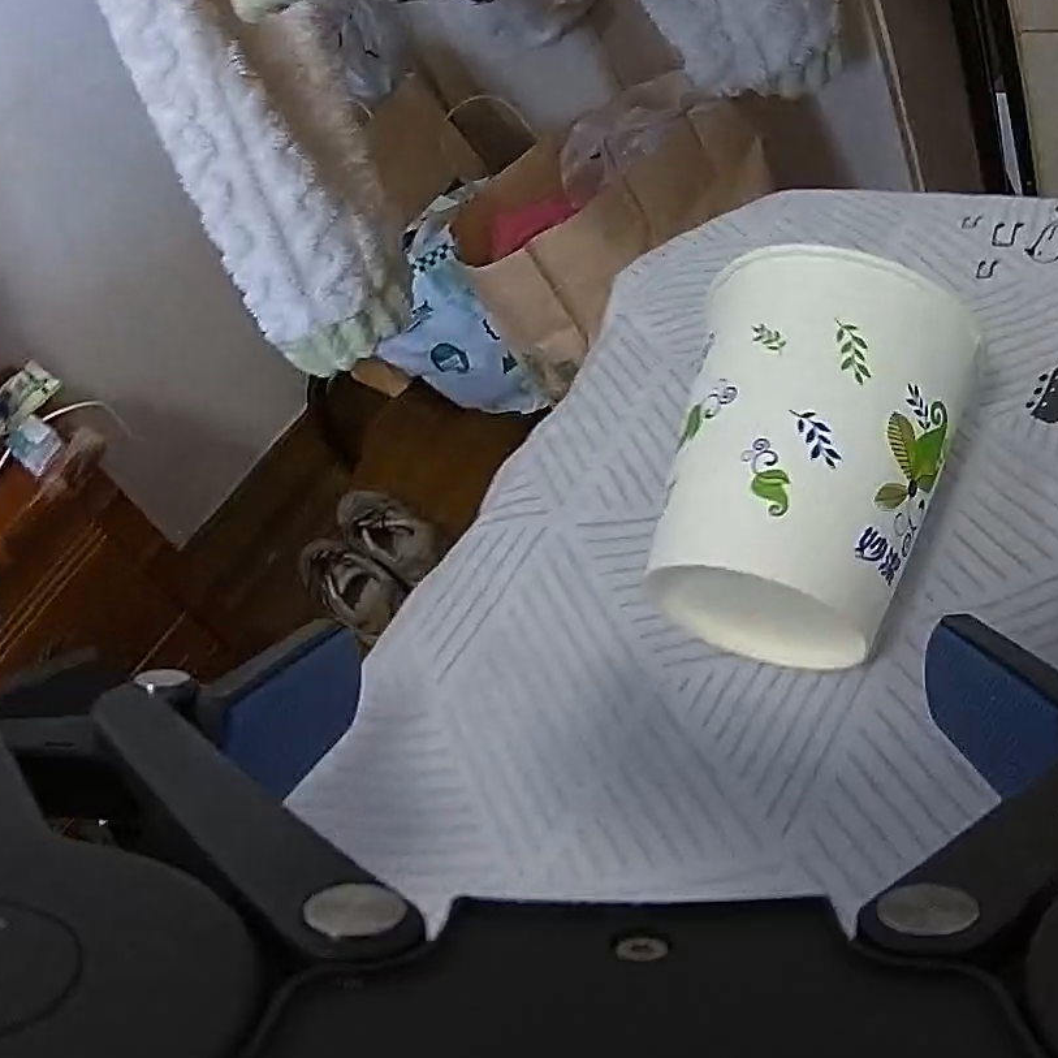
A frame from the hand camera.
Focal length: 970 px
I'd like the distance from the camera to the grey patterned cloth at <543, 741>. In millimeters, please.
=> 230
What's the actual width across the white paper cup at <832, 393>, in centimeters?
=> 5.7
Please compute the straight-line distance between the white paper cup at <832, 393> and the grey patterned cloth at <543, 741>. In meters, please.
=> 0.110
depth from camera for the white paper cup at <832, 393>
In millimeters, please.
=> 202
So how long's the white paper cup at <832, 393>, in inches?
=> 3.8
